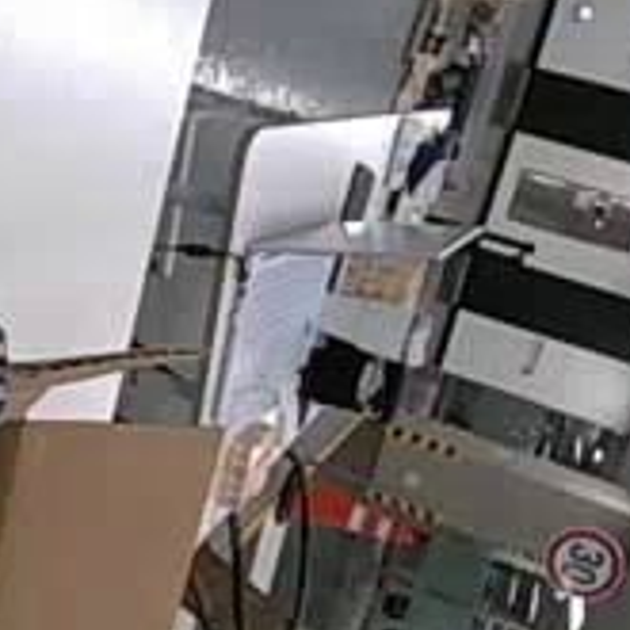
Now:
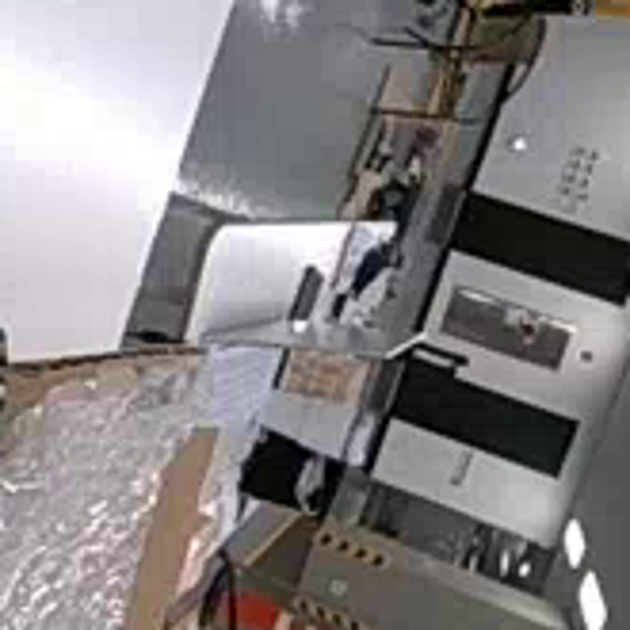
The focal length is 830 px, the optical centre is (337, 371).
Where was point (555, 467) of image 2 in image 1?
[629, 353]
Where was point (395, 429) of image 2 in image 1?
[463, 320]
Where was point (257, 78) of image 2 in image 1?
out of view
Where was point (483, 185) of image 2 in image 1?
[547, 60]
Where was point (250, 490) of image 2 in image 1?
[311, 395]
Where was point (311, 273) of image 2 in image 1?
[360, 170]
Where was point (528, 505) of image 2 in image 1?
[602, 392]
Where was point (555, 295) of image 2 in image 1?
[627, 174]
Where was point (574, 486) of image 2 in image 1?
out of view
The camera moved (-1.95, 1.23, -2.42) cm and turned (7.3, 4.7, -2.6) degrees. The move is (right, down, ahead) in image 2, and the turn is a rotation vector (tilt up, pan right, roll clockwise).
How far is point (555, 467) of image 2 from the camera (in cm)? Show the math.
Same point in image 1: (629, 353)
Lens distortion: small
Corrected for the turn = (629, 353) rotated by (-7.3, -4.7, 2.6) degrees = (554, 470)
Shift in y = 470 − 467 = 3 px, too small to triangulate
Depth ≈ 1022.7 cm
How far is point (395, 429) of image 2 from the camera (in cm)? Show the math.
Same point in image 1: (463, 320)
Lens distortion: small
Corrected for the turn = (463, 320) rotated by (-7.3, -4.7, 2.6) degrees = (394, 430)
Shift in x = 394 − 395 = -1 px, too small to triangulate
Depth ≈ 1067.7 cm
